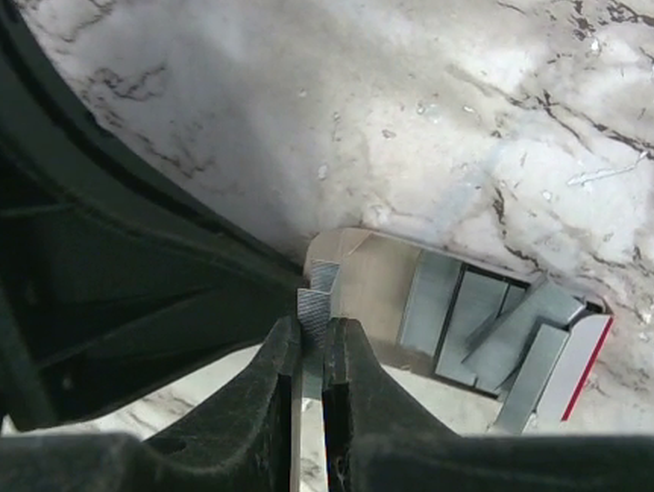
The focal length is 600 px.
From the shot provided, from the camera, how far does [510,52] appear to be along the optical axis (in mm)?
149

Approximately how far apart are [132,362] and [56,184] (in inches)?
2.55

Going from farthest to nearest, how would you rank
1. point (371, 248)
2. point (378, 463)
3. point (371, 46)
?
point (371, 248)
point (371, 46)
point (378, 463)

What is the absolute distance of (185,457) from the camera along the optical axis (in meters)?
0.068

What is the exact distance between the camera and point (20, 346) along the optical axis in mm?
135

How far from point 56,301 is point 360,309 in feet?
0.291

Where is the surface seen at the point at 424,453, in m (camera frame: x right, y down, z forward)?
(0.005, 0.012, 0.033)

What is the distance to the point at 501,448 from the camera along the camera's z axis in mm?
33

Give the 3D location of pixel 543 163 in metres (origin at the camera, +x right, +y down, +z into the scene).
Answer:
(0.057, -0.022, 0.156)

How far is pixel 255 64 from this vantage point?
175 mm

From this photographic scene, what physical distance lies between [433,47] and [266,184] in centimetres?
6.6

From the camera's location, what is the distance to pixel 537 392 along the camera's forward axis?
0.158m

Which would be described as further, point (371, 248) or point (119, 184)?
point (371, 248)

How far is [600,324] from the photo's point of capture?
153 millimetres

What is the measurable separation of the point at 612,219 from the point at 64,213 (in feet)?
0.444

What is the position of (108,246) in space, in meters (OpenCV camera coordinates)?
(-0.052, 0.000, 0.144)

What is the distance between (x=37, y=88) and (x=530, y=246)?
0.425 feet

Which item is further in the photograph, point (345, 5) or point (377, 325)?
point (377, 325)

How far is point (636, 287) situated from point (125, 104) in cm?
16.5

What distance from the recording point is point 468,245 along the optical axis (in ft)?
0.564

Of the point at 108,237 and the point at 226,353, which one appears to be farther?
the point at 226,353

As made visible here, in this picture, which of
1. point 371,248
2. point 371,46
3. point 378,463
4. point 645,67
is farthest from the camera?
point 371,248

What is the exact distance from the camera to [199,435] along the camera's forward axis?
78 mm
